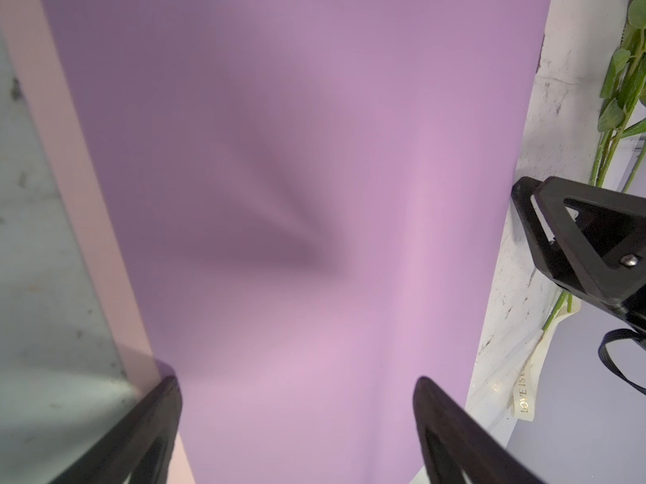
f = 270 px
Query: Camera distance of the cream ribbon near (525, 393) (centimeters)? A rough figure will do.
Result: Approx. 47 centimetres
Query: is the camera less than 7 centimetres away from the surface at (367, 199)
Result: Nope
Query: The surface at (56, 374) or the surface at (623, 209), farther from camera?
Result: The surface at (623, 209)
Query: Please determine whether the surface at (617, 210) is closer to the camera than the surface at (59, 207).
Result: Nope
